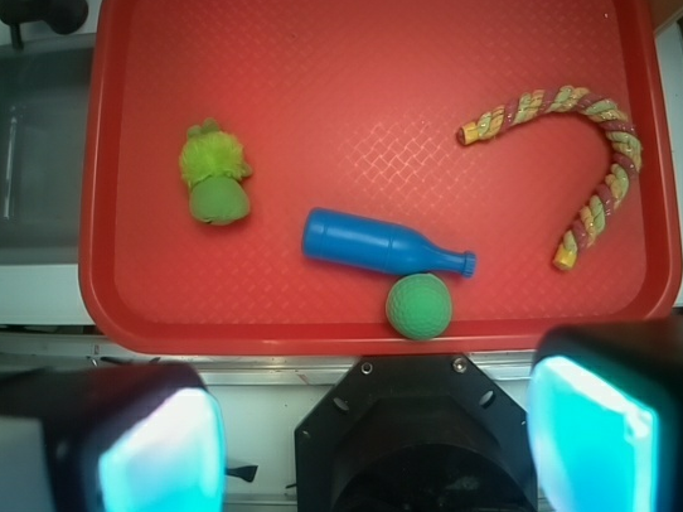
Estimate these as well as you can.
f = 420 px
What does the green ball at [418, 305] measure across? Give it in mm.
Somewhere near 40 mm.

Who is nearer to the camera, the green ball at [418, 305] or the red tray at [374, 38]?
The green ball is closest.

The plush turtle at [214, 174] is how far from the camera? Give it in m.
Roughly 0.253 m from the viewpoint.

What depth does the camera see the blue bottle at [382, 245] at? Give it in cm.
25.0 cm or so.

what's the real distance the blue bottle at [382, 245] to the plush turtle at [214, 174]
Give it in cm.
Straight line: 11.1 cm.

